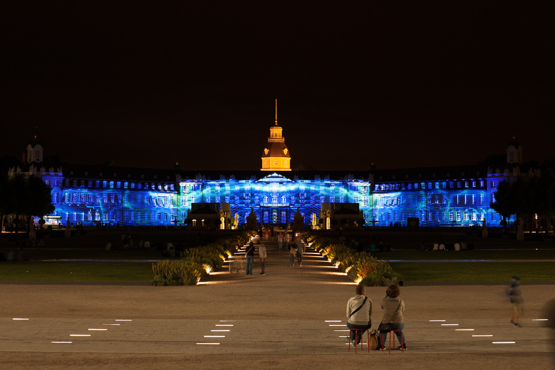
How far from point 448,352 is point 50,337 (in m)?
8.53

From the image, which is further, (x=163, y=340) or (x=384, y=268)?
(x=384, y=268)

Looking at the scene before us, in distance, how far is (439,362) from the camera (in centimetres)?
1255

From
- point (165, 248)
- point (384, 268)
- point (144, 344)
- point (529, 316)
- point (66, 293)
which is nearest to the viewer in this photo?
point (144, 344)

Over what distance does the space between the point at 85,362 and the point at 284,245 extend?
42710 mm

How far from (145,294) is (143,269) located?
417 inches

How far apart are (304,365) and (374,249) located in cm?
3652

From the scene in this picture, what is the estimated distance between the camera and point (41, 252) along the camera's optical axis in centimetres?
4756

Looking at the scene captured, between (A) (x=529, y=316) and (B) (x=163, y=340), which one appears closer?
(B) (x=163, y=340)

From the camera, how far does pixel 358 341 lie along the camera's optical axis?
14.1 m

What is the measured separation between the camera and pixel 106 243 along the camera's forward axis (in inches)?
2229

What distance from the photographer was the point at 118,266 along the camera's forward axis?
115 ft

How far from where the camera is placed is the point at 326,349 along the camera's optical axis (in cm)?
1387

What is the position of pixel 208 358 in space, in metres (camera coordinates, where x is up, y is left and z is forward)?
(-3.28, 1.31, 12.94)

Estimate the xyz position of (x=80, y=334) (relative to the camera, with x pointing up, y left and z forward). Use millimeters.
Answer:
(-3383, 4482, 15531)

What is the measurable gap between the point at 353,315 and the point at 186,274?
13667 millimetres

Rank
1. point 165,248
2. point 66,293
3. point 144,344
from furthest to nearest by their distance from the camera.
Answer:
point 165,248
point 66,293
point 144,344

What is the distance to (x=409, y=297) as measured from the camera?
2223 centimetres

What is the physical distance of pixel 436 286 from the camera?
2573 cm

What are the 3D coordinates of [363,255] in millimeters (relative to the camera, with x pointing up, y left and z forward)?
(-3375, -4096, 32750)

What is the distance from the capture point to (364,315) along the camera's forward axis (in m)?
13.8

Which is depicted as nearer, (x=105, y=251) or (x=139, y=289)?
(x=139, y=289)

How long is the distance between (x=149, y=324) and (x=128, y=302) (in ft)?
14.9
